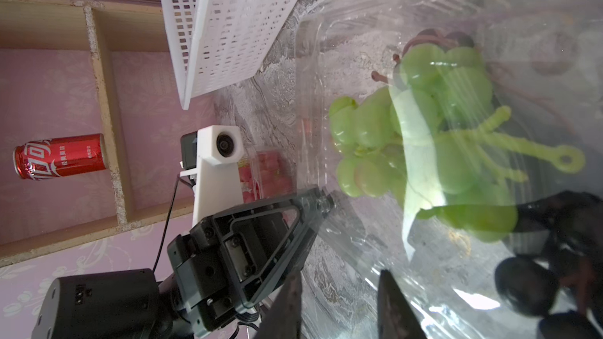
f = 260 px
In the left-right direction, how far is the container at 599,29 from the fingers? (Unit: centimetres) 10.2 right
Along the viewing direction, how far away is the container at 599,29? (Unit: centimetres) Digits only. 10.3
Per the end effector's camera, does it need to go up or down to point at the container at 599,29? up
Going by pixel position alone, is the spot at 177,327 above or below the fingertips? below
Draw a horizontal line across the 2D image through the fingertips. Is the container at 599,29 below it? no
